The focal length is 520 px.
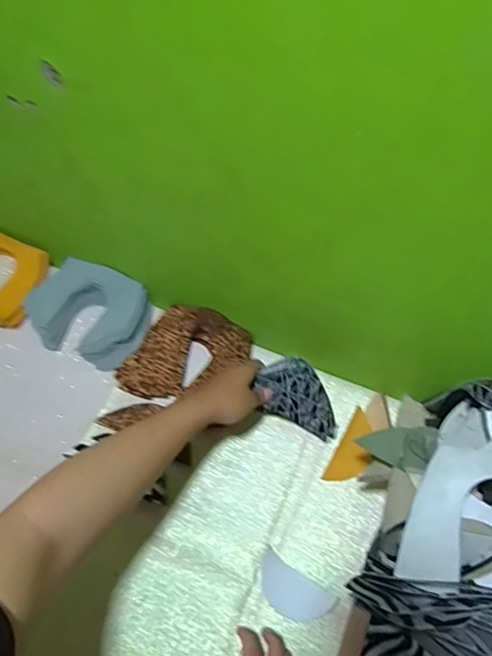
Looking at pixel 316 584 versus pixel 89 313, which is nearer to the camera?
pixel 316 584

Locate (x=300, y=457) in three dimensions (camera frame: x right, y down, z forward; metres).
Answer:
(0.069, 0.163, 0.652)

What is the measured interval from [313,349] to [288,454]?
143mm

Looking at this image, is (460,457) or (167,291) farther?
(167,291)

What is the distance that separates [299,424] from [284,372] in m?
0.070

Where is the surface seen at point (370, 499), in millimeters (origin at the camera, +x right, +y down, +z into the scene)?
(150, 206, 617)

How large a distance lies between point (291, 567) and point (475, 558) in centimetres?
21.8

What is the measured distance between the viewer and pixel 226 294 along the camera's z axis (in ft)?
2.217

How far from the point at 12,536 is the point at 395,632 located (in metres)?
0.347

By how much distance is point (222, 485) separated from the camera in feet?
2.059

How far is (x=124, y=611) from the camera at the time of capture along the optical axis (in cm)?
55.2

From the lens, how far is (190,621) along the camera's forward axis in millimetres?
552

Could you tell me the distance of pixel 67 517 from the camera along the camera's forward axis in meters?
0.392

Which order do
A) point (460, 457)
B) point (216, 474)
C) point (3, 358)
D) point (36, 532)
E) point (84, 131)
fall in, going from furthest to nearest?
point (3, 358) → point (216, 474) → point (84, 131) → point (460, 457) → point (36, 532)

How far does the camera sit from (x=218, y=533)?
59.6cm

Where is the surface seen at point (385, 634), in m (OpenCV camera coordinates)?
(0.129, 0.281, 0.466)

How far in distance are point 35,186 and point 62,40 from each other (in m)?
0.214

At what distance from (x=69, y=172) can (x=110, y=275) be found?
17.3 centimetres

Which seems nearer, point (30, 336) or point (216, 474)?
point (216, 474)

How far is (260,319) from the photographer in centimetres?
69.1

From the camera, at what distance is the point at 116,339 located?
69.7cm

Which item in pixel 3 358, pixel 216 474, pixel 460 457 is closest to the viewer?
pixel 460 457

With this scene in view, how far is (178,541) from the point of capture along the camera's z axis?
1.936ft
